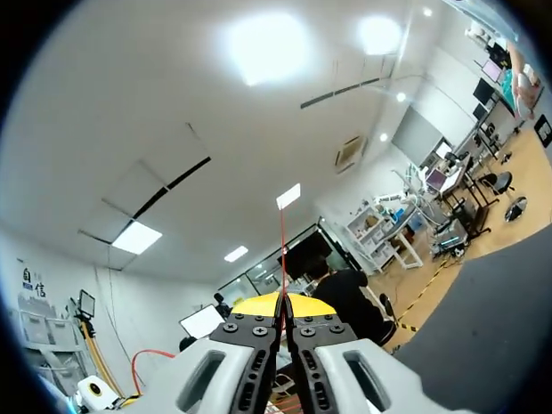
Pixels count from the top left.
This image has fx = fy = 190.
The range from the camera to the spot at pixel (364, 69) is 1986 mm.
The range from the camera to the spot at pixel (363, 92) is 2446 mm.
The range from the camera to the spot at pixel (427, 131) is 3529 mm.
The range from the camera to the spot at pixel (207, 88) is 1273 mm.
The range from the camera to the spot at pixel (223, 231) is 3502 mm.
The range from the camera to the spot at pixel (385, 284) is 2870 mm.
